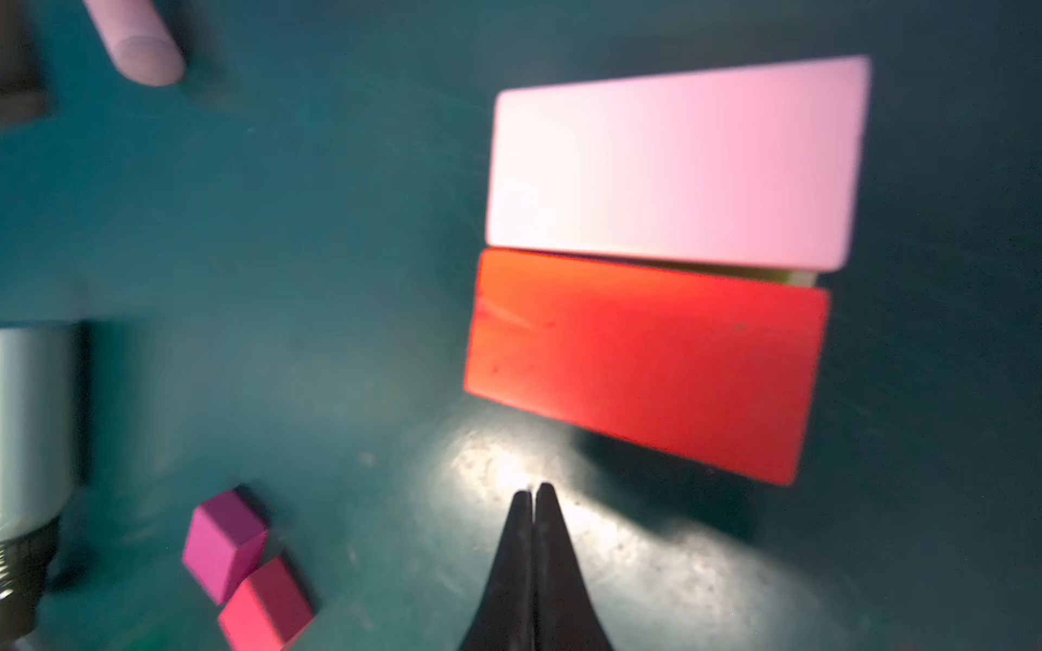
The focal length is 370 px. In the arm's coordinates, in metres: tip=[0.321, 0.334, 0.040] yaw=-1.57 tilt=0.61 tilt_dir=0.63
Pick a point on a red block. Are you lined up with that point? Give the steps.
Red block: pixel (671, 360)
Where the gripper would land if lowered straight down: (551, 466)
Gap right in the picture ≈ 0.036 m
Gap up in the picture ≈ 0.040 m
Picture right, in the arm's axes = (cos(yaw), sin(yaw)) = (cos(-1.57), sin(-1.57)) = (0.001, -1.000)
Picture up, in the arm's axes = (-sin(yaw), cos(yaw)) = (1.000, 0.001)
Move = gap right × picture right + gap up × picture up = 0.036 × (0.001, -1.000) + 0.040 × (1.000, 0.001) = (0.040, -0.036) m
Goal = tip + move = (0.321, 0.334) + (0.040, -0.036) = (0.361, 0.298) m
Length of the move = √(0.040² + (-0.036)²) = 0.054 m
Lined up (within 0.02 m)? 0.054 ≥ 0.02, so no
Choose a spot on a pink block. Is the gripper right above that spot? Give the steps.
Pink block: pixel (692, 166)
Where the gripper would land if lowered straight down: (551, 466)
Gap right in the picture ≈ 0.040 m
Gap up in the picture ≈ 0.071 m
Picture right, in the arm's axes = (cos(yaw), sin(yaw)) = (cos(-1.57), sin(-1.57)) = (0.001, -1.000)
Picture up, in the arm's axes = (-sin(yaw), cos(yaw)) = (1.000, 0.001)
Move = gap right × picture right + gap up × picture up = 0.040 × (0.001, -1.000) + 0.071 × (1.000, 0.001) = (0.071, -0.040) m
Goal = tip + move = (0.321, 0.334) + (0.071, -0.040) = (0.392, 0.294) m
Length of the move = √(0.071² + (-0.040)²) = 0.081 m
Lined up (within 0.02 m)? 0.081 ≥ 0.02, so no
